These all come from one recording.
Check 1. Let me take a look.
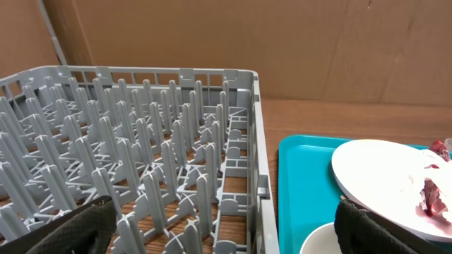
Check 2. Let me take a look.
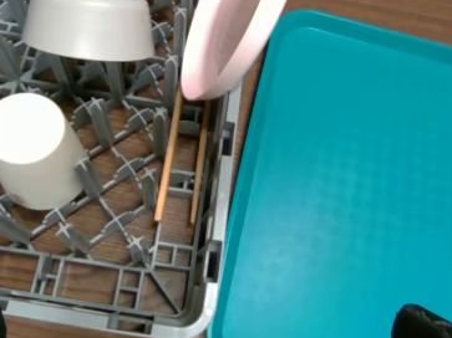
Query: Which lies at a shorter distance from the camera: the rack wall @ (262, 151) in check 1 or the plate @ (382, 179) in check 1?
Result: rack wall
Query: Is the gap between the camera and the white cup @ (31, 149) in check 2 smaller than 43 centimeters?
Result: Yes
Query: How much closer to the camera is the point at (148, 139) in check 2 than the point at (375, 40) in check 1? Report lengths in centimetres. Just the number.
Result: 10.0
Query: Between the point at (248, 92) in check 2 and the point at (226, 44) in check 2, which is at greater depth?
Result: point at (248, 92) in check 2
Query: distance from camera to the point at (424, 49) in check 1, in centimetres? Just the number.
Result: 50.9
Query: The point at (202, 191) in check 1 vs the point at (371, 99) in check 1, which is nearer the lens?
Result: point at (202, 191) in check 1
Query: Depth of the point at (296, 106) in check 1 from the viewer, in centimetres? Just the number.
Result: 56.6
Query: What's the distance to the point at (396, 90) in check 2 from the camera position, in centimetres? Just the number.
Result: 48.0
